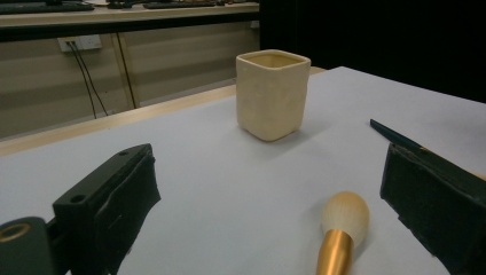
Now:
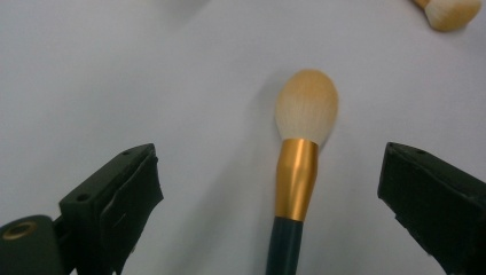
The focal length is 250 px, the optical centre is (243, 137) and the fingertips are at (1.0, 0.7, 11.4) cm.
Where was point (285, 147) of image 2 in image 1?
[328, 234]
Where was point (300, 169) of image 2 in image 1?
[339, 250]
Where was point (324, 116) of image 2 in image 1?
[358, 218]
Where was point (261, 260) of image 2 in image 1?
out of view
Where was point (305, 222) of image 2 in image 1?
out of view
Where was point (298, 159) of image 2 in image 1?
[337, 243]
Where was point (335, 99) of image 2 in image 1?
[366, 209]
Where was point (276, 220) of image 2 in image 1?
out of view
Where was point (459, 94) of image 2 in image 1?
out of view
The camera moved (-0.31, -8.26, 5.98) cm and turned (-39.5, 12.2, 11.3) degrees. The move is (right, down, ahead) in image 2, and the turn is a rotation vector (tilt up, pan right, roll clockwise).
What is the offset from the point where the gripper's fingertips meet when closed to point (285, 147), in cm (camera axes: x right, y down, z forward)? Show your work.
Same point in image 1: (328, 234)
Lens distortion: small
Corrected for the turn = (328, 234) rotated by (39.5, -12.2, -11.3) degrees = (269, 42)
Shift in y = 42 - 147 = -105 px
Pixels from centre = 42 - 137 = -95 px
Depth = (focal length * move down - pixels from centre * move ahead) / shift = (250 * (-8.26) - (-95) * 5.98) / (-105) = (-2065 - (-568.1)) / (-105) = -1496.9 / (-105) = 14.3 cm
Right of the camera = (x - centre x) * depth / focal length = (285 - 243) * 14.3 / 250 = 2.4 cm
Down from the camera = (y - centre y) * depth / focal length = (147 - 137) * 14.3 / 250 = 0.6 cm
Offset = (right, down, depth) - fingertips = (2.4, 0.6, 14.3) - (1.0, 0.7, 11.4) = (1.4, -0.1, 2.9) cm
Between the fingers? no
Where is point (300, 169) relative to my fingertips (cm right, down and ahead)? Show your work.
Same point in image 1: (339, 250)
Lens distortion: small
Corrected for the turn = (339, 250) rotated by (39.5, -12.2, -11.3) degrees = (279, 54)
Shift in y = 54 - 169 = -115 px
Pixels from centre = 54 - 137 = -83 px
Depth = (focal length * move down - pixels from centre * move ahead) / shift = (250 * (-8.26) - (-83) * 5.98) / (-115) = (-2065 - (-496.34)) / (-115) = -1568.66 / (-115) = 13.6 cm
Right of the camera = (x - centre x) * depth / focal length = (300 - 243) * 13.6 / 250 = 3.1 cm
Down from the camera = (y - centre y) * depth / focal length = (169 - 137) * 13.6 / 250 = 1.7 cm
Offset = (right, down, depth) - fingertips = (3.1, 1.7, 13.6) - (1.0, 0.7, 11.4) = (2.1, 1.0, 2.2) cm
Between the fingers? no
